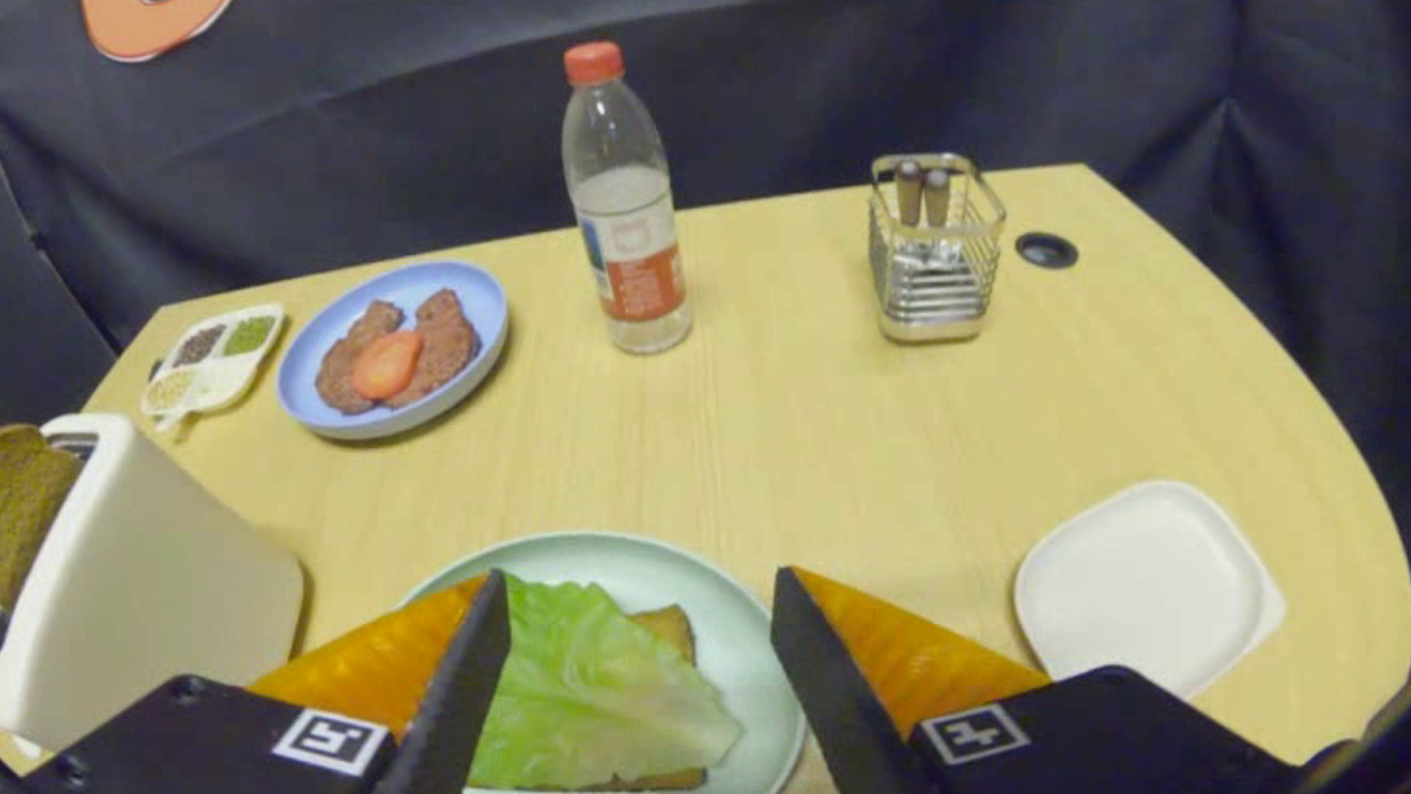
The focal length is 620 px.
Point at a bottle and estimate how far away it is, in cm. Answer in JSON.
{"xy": [612, 138], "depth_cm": 34.9}
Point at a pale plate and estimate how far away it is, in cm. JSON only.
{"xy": [1101, 601], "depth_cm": 20.3}
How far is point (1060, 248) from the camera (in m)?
0.456
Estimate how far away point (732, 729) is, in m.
0.198
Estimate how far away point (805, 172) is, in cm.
72.1
